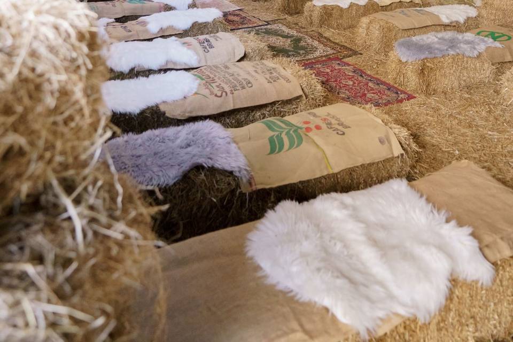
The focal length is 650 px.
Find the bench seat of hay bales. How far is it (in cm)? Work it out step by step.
Location: (270, 165)
Edge pixels: (118, 170), (413, 142)
Span in the image = sqrt((413 - 118)^2 + (170 - 142)^2) = 296 px
True span: about 117.8 cm
Depth = focal length * true span / span in the image = 650 * 117.8 / 296 = 258.7 cm
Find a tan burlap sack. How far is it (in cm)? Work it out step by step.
Location: (234, 89)
Edge pixels: (158, 105), (293, 76)
Span in the image = sqrt((293 - 158)^2 + (105 - 76)^2) = 138 px
True span: about 66.3 cm
Depth = focal length * true span / span in the image = 650 * 66.3 / 138 = 312.3 cm
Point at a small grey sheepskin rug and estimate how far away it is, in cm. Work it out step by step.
Location: (177, 153)
Edge pixels: (104, 152), (239, 150)
Span in the image = sqrt((239 - 104)^2 + (152 - 150)^2) = 135 px
True span: about 52.0 cm
Depth = focal length * true span / span in the image = 650 * 52.0 / 135 = 250.4 cm
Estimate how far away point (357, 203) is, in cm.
218.9
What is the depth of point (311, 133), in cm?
270.8
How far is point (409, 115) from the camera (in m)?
3.51
